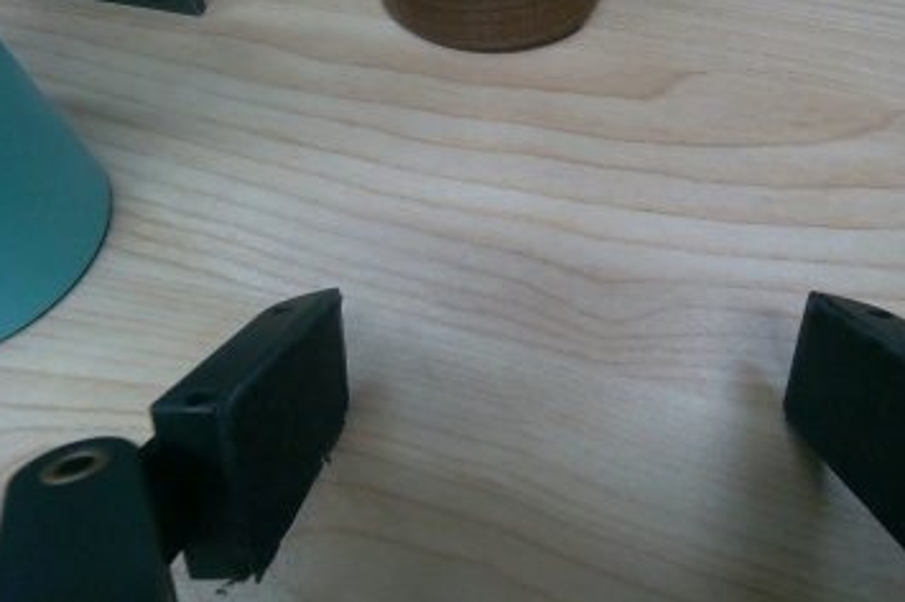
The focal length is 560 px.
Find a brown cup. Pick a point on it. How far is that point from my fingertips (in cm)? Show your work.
Where the fingertips would meet: at (555, 330), depth ≈ 11.2 cm
Brown cup: at (470, 21), depth ≈ 13.7 cm
Forward = object depth - fingertip depth = 13.7 - 11.2 = 2.5 cm
Right of the fingertips ≈ -1.9 cm
Down from the fingertips ≈ -7.5 cm
Total distance = sqrt(forward^2 + right^2 + down^2) = sqrt(2.5^2 + (-1.9)^2 + (-7.5)^2) = 8.1 cm
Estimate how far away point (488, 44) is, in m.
0.142
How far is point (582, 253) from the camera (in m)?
0.116
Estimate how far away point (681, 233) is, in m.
0.118
